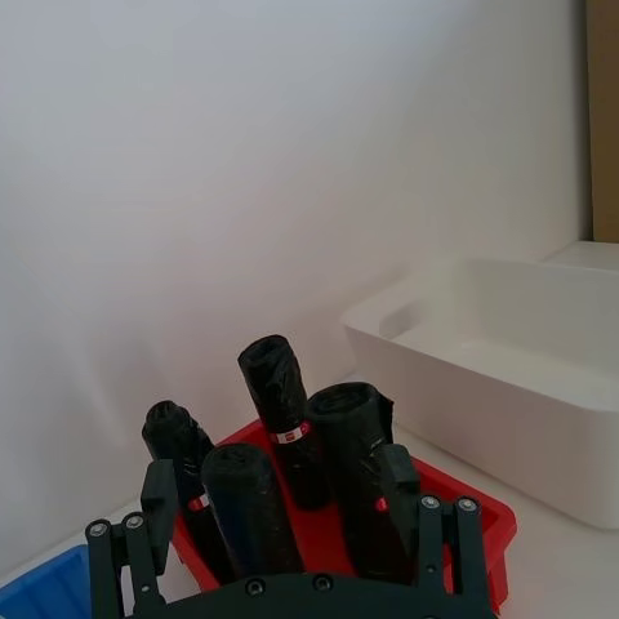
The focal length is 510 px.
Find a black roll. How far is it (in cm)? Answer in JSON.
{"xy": [268, 364], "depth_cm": 39.4}
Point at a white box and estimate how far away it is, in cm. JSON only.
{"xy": [529, 368], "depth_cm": 54.7}
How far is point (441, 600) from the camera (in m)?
0.121
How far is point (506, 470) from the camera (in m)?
0.405
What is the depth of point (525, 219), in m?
0.773
